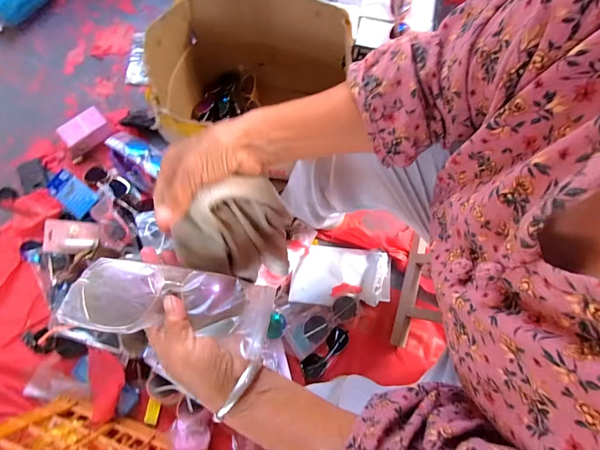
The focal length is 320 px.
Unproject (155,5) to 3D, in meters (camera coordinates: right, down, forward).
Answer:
(-0.419, -0.635, 0.936)

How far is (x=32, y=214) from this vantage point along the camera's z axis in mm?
791

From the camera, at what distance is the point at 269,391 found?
27.7 cm

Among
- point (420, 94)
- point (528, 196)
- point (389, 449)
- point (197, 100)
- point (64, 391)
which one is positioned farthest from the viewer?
point (197, 100)

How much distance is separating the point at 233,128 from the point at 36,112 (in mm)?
893

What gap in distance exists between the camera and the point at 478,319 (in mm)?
224

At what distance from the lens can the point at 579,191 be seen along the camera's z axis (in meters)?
0.15

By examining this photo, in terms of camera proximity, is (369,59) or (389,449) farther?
(369,59)

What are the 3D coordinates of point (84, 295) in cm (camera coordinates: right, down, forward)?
(-17.9, 5.8, 26.9)

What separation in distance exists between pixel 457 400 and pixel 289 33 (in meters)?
0.76

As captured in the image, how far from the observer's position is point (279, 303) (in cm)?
73.5

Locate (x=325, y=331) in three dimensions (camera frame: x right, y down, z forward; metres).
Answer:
(0.057, 0.241, 0.732)

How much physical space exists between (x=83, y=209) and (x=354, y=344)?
2.360 ft

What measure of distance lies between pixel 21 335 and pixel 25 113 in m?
0.57

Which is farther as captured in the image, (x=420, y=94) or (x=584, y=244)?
(x=420, y=94)

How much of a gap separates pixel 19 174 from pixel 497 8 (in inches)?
40.59

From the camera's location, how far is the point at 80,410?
68.5 cm

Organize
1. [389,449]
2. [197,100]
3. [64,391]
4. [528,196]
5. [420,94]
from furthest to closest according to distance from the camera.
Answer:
[197,100] → [64,391] → [420,94] → [389,449] → [528,196]

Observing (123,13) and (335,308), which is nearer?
(335,308)

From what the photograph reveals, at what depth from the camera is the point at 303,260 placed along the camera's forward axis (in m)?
0.77

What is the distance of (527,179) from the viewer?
19.6 cm

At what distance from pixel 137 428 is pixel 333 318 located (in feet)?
1.57

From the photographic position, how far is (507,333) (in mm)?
196
